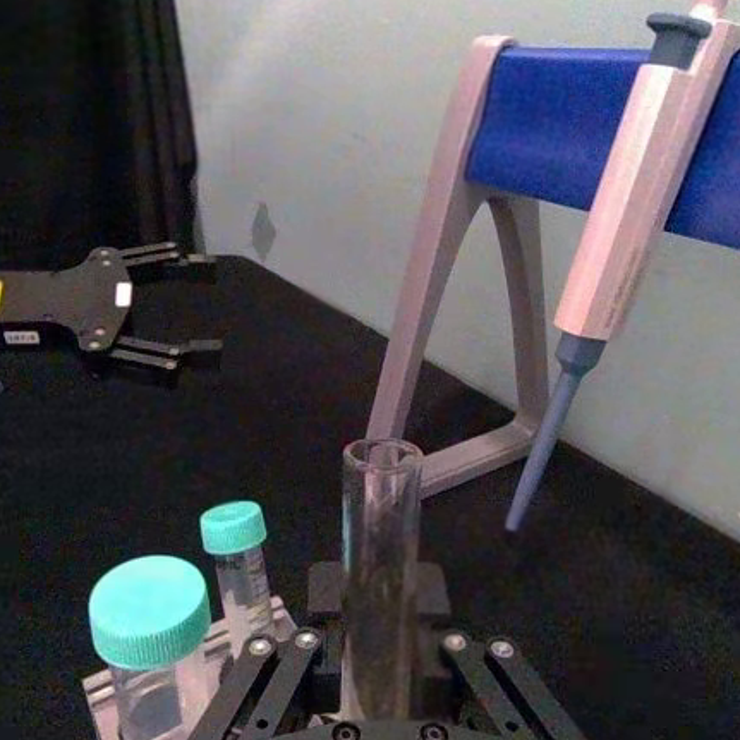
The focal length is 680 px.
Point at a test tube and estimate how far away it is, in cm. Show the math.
Position in the image: (380, 497)
Edge pixels: (345, 578), (415, 580)
Size in the image = √((415 - 345)² + (580 - 578)²) = 70 px
Real size ≈ 1.5 cm
Distance = focal length × real size / size in the image = 680 × 1.5 / 70 = 14.6 cm
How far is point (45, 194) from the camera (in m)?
0.930
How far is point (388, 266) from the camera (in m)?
0.659
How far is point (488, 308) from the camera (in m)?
0.555
